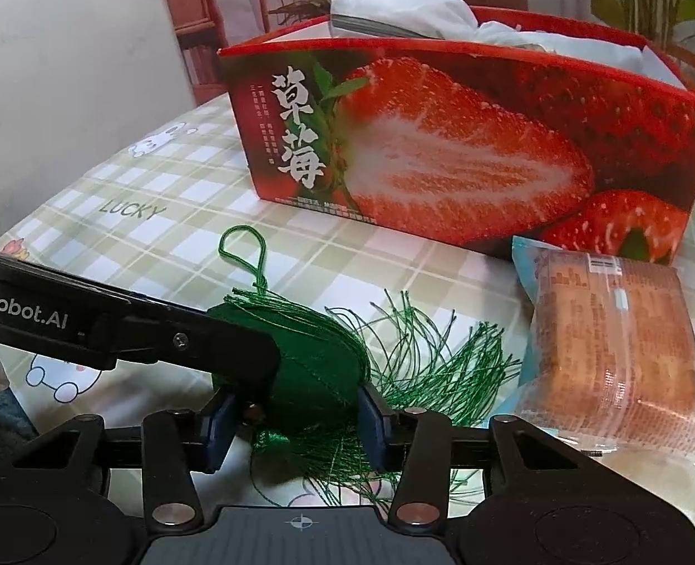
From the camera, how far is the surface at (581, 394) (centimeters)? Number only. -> 14.0
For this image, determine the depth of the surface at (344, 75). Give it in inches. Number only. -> 8.9
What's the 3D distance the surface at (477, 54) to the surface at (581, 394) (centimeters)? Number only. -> 16.2
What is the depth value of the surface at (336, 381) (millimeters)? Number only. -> 130
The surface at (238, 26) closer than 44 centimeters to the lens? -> no
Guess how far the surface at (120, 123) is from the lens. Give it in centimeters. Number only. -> 102.9
